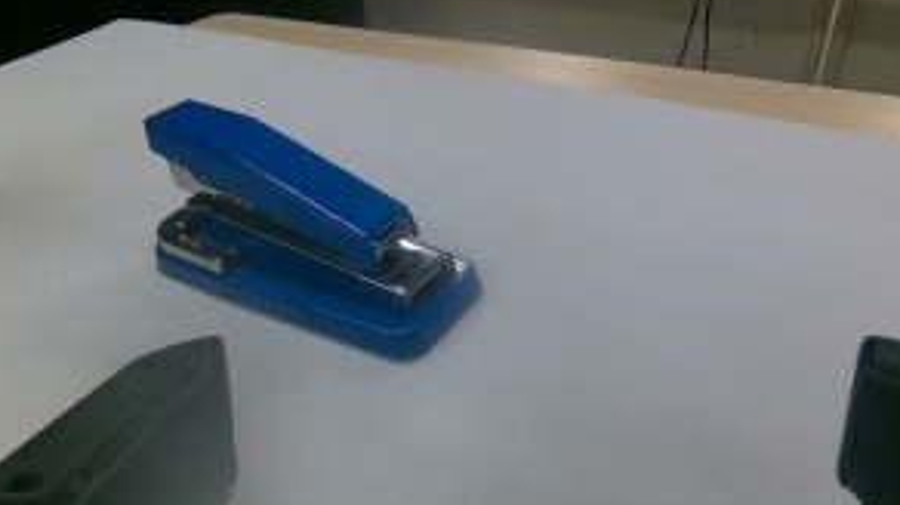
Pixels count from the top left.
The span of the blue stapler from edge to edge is 5.7 cm.
